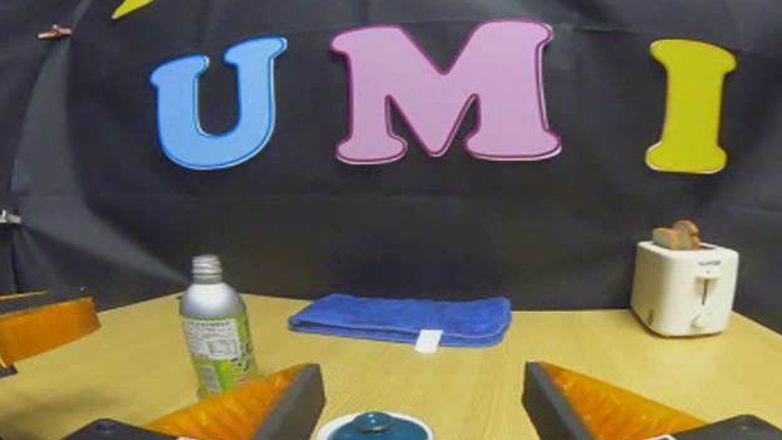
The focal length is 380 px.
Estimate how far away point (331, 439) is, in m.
0.24
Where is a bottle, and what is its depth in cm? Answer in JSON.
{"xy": [211, 303], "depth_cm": 28.7}
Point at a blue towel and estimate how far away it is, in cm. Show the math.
Location: (346, 316)
Endpoints: (289, 318), (508, 323)
Span in the image = sqrt((508 - 289)^2 + (323 - 318)^2) = 219 px
Physical span ≈ 35.1 cm
Distance = focal length * physical span / span in the image = 380 * 35.1 / 219 = 60.9 cm
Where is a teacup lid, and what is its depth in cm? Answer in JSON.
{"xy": [379, 438], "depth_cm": 23.9}
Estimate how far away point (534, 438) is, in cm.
29.2
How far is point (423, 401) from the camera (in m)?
0.38
